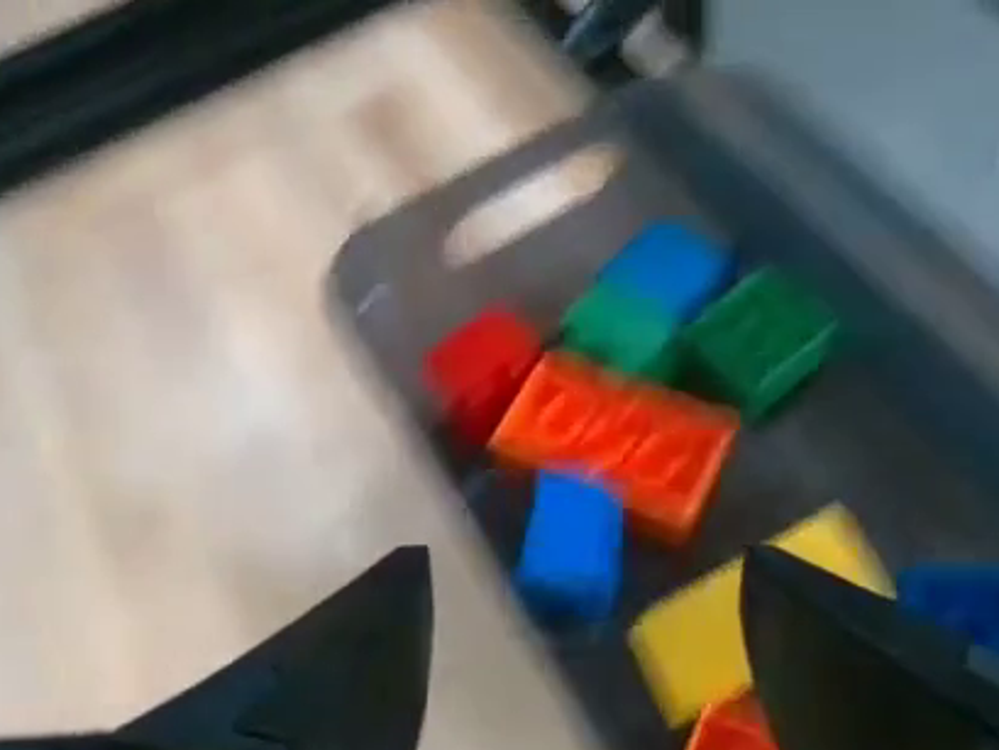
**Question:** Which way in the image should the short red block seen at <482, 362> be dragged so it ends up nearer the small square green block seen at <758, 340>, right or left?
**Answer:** right

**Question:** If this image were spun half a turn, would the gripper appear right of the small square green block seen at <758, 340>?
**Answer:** yes

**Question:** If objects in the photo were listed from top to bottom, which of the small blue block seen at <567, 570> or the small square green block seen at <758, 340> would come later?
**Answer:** the small blue block

